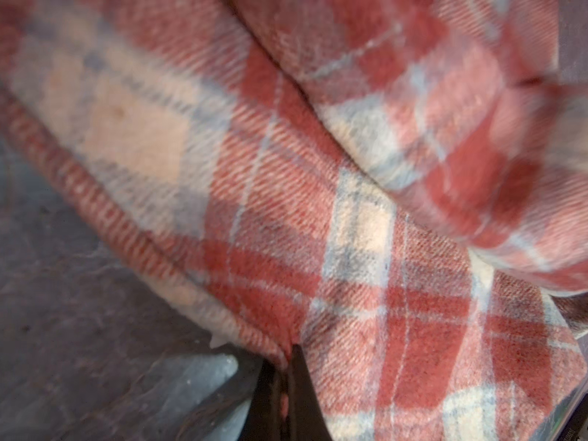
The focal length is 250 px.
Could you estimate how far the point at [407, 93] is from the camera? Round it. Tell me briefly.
About 3 in from the camera.

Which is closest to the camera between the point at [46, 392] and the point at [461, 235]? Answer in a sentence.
The point at [46, 392] is closer.

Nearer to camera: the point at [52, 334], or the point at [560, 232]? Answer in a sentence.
The nearer one is the point at [52, 334].

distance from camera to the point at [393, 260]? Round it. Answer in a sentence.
It's roughly 4 in from the lens.

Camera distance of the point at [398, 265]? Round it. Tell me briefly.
Approximately 4 in.

